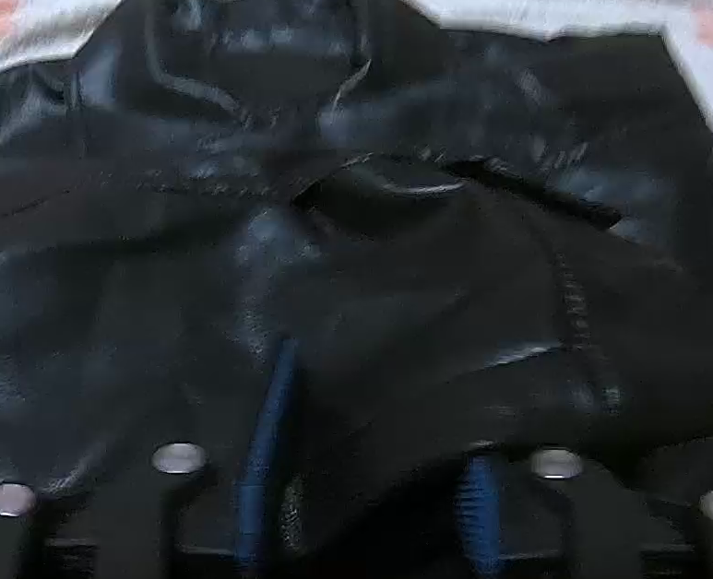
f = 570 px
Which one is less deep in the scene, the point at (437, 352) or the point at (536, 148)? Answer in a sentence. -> It looks like the point at (437, 352) is nearer.
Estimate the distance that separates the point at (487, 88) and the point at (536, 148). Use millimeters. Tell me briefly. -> Just about 38 mm.
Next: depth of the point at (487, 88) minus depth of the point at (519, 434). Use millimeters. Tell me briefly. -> About 134 mm.
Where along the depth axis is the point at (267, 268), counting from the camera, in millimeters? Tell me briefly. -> Looks like 168 mm.
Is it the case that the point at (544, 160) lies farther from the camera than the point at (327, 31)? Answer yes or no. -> No
